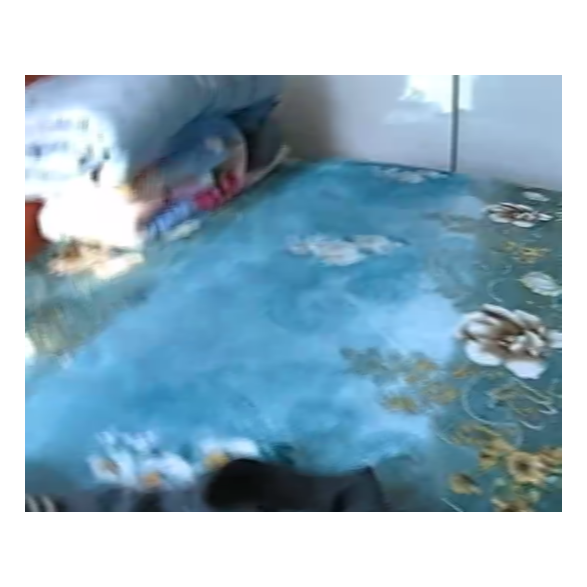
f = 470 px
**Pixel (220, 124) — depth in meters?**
1.17

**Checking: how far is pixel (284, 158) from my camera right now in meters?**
1.51

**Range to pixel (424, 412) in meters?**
0.49

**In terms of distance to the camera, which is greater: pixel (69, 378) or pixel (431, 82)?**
pixel (431, 82)

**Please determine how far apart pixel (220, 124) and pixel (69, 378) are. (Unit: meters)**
0.78

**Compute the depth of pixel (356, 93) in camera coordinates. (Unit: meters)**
1.60

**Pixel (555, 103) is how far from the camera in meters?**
1.31

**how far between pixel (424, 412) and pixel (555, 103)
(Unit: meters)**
1.34

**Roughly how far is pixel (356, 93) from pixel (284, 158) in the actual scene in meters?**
0.39

